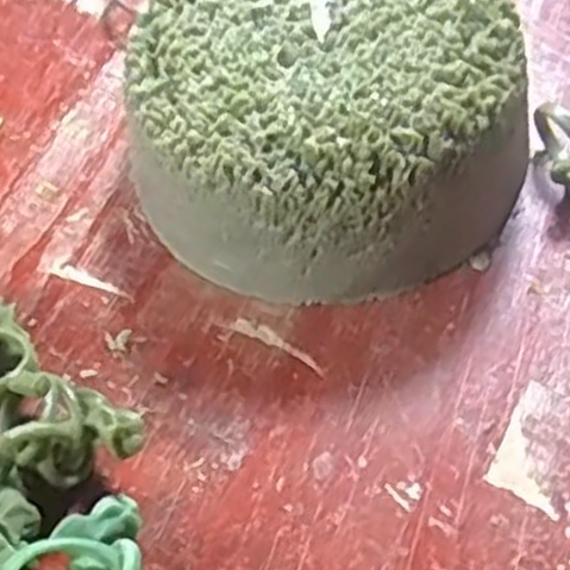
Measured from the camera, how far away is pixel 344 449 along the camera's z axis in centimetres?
22.1

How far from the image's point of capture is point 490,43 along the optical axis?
0.226 m

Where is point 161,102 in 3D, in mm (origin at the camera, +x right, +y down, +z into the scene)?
(-31, -45, 230)

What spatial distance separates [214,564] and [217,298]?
0.233 ft

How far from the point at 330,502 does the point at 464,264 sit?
75 mm

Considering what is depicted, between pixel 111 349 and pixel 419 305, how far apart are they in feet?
0.267

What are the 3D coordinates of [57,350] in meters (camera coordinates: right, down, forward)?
(-0.059, 0.017, 0.242)

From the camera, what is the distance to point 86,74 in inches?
11.52

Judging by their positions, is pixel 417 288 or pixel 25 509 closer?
pixel 25 509

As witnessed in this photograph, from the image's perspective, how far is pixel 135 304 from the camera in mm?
247

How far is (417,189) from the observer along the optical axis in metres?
0.216

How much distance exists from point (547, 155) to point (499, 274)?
43 mm

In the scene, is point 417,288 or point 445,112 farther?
point 417,288

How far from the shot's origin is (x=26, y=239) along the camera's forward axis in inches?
10.30

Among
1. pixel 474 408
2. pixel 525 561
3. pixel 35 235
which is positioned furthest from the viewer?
pixel 35 235

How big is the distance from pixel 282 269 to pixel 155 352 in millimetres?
40

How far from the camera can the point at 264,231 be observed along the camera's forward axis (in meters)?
0.224

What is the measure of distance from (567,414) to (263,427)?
74 millimetres

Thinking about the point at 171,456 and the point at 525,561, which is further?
the point at 171,456

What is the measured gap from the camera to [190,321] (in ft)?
0.798

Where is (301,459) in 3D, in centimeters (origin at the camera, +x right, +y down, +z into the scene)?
(0.4, 4.2, 22.0)

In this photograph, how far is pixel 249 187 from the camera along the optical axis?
0.708ft

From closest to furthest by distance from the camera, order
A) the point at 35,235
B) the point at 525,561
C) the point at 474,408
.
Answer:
1. the point at 525,561
2. the point at 474,408
3. the point at 35,235
